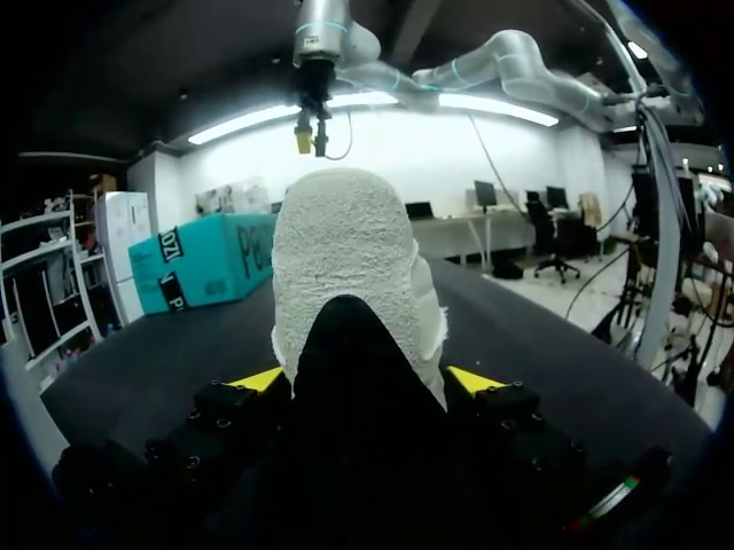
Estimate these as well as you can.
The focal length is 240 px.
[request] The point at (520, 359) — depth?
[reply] Close to 14 cm.
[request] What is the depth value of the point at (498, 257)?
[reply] I'd estimate 347 cm.
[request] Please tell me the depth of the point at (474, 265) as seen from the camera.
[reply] Roughly 330 cm.
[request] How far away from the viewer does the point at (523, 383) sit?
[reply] About 12 cm.
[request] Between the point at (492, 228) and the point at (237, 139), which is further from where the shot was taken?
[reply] Looks like the point at (492, 228).
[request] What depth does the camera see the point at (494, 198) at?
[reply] Around 295 cm.
